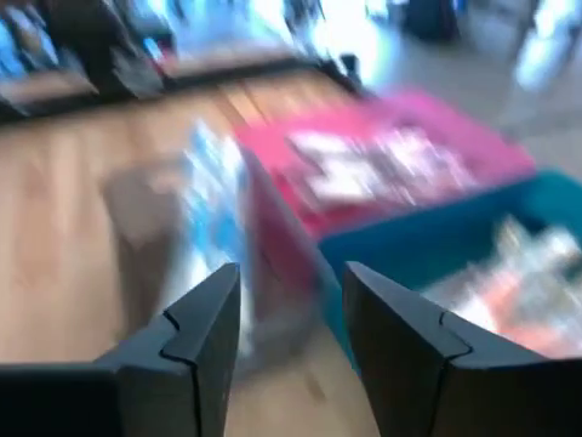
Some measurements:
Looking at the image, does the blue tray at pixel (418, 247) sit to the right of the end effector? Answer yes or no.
yes
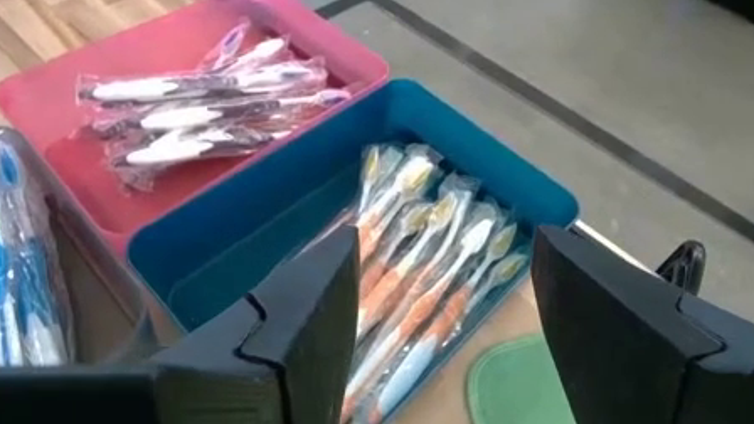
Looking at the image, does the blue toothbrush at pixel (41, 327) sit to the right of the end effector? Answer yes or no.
no
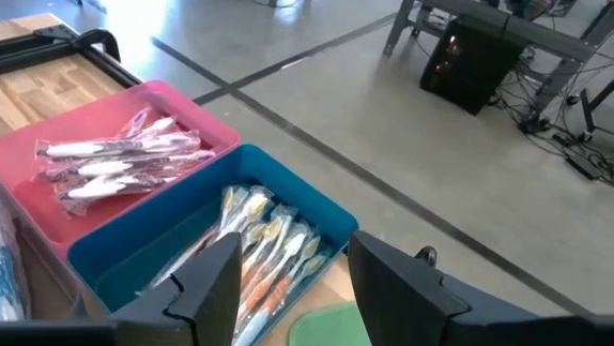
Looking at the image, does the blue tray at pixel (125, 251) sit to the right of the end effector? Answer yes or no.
no
